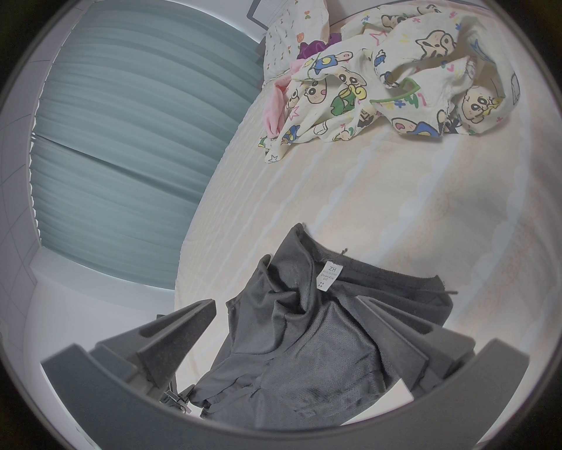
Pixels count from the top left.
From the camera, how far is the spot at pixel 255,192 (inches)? 13.7
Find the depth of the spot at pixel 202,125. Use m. 1.089
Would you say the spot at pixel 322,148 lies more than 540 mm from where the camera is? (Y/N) N
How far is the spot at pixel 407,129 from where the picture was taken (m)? 0.092
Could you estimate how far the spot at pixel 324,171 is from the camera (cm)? 20.0
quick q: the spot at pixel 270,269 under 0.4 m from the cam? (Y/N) Y
